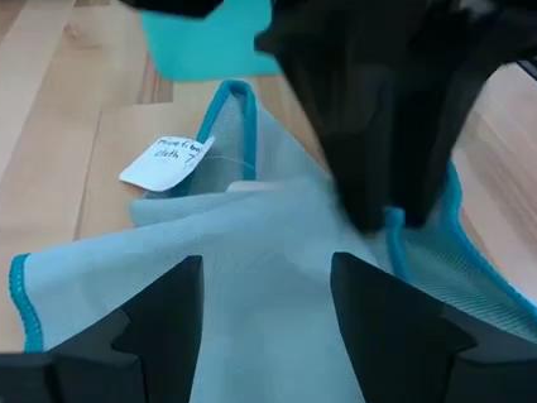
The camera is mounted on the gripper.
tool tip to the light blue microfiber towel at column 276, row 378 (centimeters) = 4
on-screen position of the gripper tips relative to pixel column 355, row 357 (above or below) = above
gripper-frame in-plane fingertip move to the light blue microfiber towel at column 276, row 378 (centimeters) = 1 right / 4 down
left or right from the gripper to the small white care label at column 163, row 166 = left
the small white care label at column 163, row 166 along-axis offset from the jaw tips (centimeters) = 10
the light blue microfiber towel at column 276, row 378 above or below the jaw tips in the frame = below
